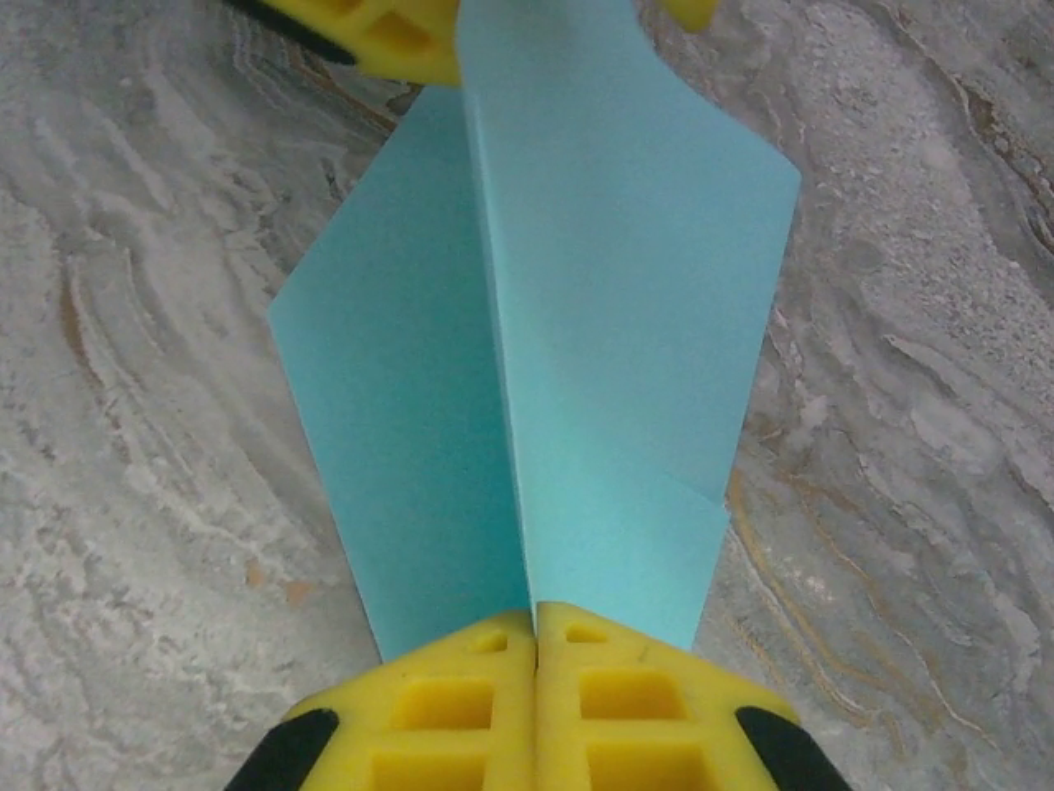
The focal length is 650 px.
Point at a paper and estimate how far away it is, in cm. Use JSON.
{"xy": [598, 254], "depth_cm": 14.7}
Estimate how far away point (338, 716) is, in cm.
6.4
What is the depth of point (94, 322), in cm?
11.7
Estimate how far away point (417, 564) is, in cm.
11.2
